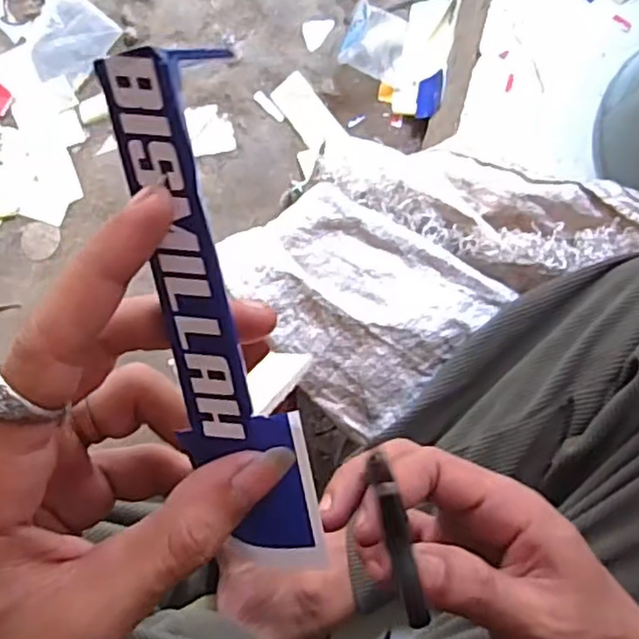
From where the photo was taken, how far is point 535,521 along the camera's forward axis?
0.283 m

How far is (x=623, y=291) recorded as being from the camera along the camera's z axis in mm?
511

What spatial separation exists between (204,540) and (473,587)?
0.117 m

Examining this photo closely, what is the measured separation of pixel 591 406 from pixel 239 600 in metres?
0.321

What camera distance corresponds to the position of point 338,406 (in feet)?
1.903

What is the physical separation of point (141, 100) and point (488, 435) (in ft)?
1.357

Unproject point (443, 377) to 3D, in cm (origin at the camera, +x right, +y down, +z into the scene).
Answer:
(10.5, 4.6, 57.1)

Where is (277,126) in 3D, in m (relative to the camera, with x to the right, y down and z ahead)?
(-0.049, -0.228, 0.766)

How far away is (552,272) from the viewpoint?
0.565 m

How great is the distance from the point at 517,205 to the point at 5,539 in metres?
0.515

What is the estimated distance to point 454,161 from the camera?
0.636 meters

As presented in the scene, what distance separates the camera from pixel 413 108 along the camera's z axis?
776 millimetres

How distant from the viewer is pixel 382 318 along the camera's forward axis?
1.815 ft

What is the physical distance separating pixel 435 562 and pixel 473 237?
0.368 m

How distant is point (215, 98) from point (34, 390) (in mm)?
671

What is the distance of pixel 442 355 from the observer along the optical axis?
574mm

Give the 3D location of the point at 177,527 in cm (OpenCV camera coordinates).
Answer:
(-3.9, 5.7, 19.1)

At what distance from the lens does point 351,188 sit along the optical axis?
569mm
